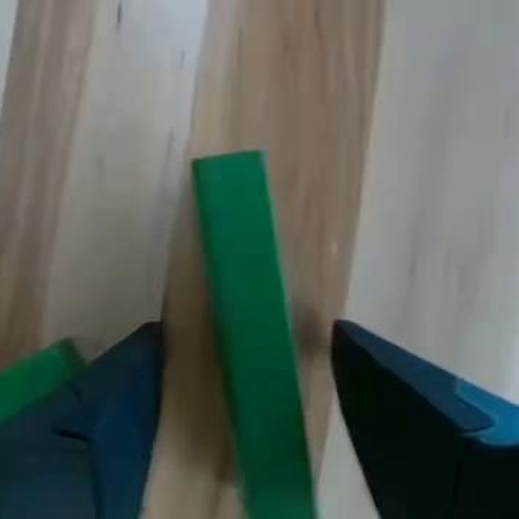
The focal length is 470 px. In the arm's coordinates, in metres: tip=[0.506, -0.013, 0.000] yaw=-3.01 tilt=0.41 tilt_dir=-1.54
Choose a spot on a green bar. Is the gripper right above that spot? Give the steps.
Green bar: pixel (241, 289)
Going straight down, the gripper lands at: (253, 341)
Offset right in the picture ~ -0.005 m
Offset up in the picture ~ 0.012 m
Picture right, in the arm's axes = (cos(yaw), sin(yaw)) = (cos(-3.01), sin(-3.01)) = (-0.991, -0.131)
Picture up, in the arm's axes = (-sin(yaw), cos(yaw)) = (0.131, -0.991)
Move = offset right * picture right + offset up * picture up = -0.005 * (-0.991, -0.131) + 0.012 * (0.131, -0.991) = (0.007, -0.011) m
Target = tip + move = (0.506, -0.013) + (0.007, -0.011) = (0.513, -0.024) m
Length of the move = sqrt(0.007**2 + (-0.011)**2) = 0.013 m
Lined up (within 0.02 m)? 0.013 < 0.02, so yes
